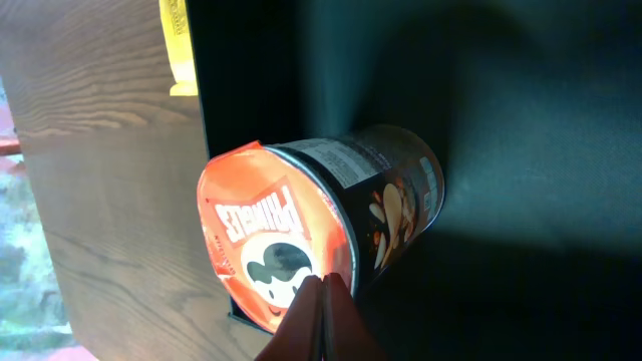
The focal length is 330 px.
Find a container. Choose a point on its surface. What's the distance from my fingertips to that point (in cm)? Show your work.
Where the fingertips would meet: at (317, 298), depth ≈ 9.5 cm
Container: at (317, 206), depth ≈ 9.8 cm
Forward = object depth − fingertip depth = 9.8 − 9.5 = 0.3 cm
Right of the fingertips ≈ 0.0 cm
Down from the fingertips ≈ -2.7 cm
Straight-line distance = √(forward² + right² + down²) = √(0.3² + 0.0² + (-2.7)²) = 2.7 cm
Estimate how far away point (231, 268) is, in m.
0.126
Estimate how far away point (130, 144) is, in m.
0.371
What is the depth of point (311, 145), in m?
0.117
